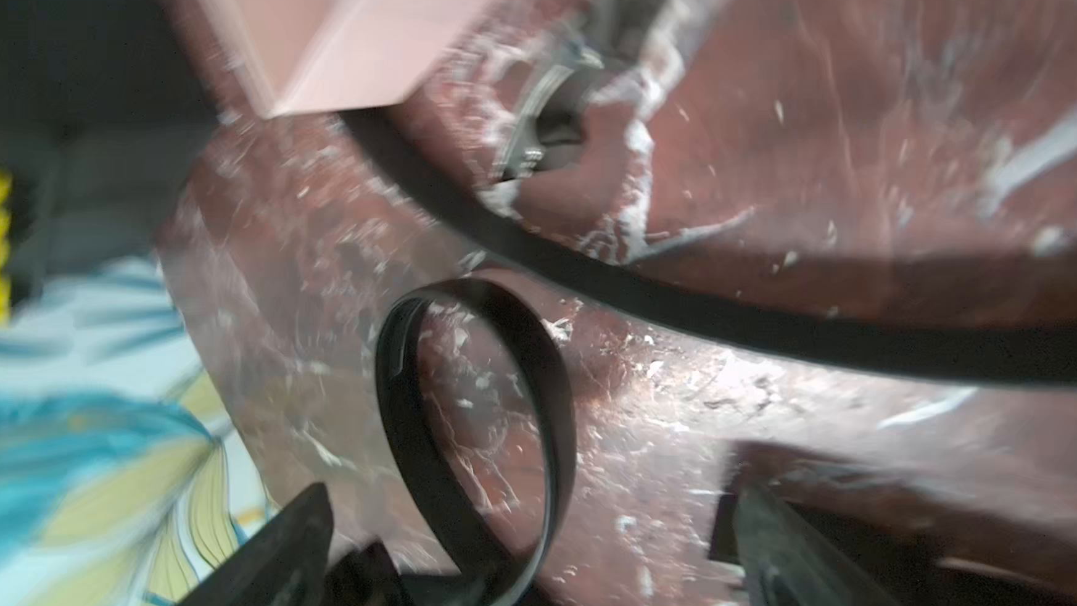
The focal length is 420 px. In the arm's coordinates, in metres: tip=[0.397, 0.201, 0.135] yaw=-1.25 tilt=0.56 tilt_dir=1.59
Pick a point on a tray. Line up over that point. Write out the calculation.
Tray: pixel (364, 29)
Where the gripper would land: (656, 328)
Gap right in the picture ≈ -0.102 m
Gap up in the picture ≈ 0.108 m
Picture right, in the arm's axes = (cos(yaw), sin(yaw)) = (cos(-1.25), sin(-1.25)) = (0.315, -0.949)
Picture up, in the arm's axes = (-sin(yaw), cos(yaw)) = (0.949, 0.315)
Move = gap right × picture right + gap up × picture up = -0.102 × (0.315, -0.949) + 0.108 × (0.949, 0.315) = (0.070, 0.131) m
Target = tip + move = (0.397, 0.201) + (0.070, 0.131) = (0.467, 0.332) m
Distance to move = √(0.070² + 0.131²) = 0.149 m
Lined up before the move (within 0.02 m)? 0.149 ≥ 0.02, so no
